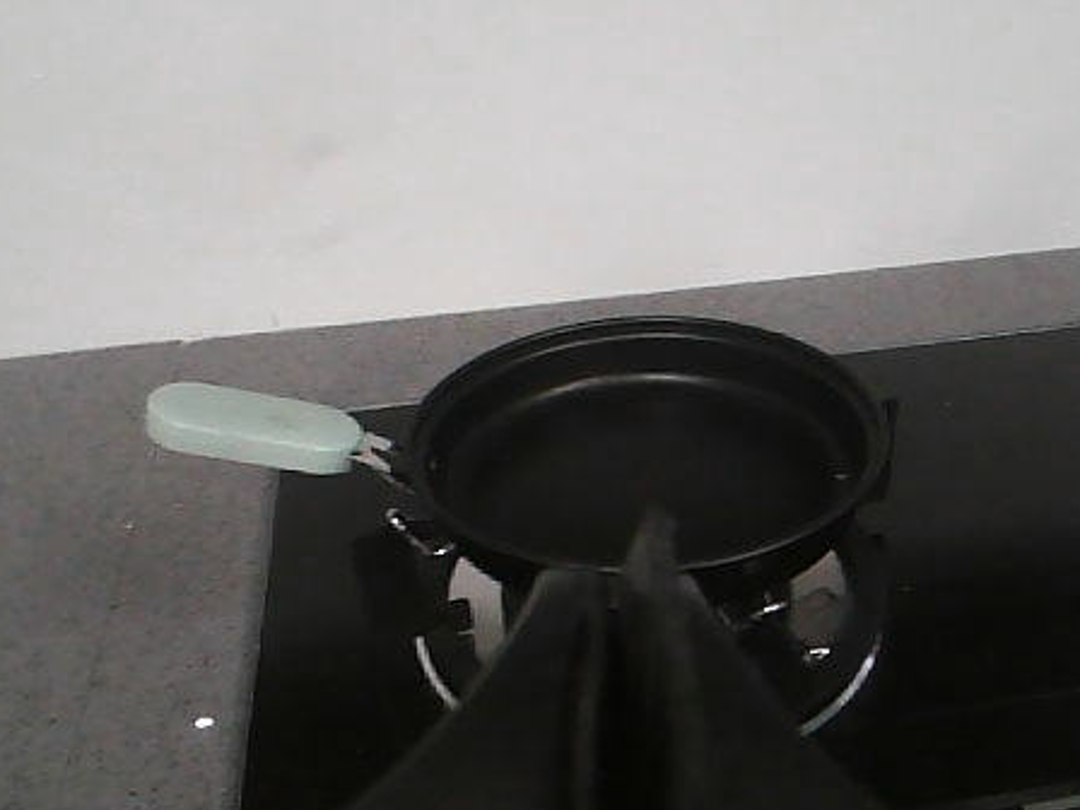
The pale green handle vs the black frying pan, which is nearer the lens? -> Looks like the pale green handle.
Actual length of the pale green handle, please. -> It measures roughly 6.4 centimeters.
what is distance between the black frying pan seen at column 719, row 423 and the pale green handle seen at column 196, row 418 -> I get 19.1 centimeters.
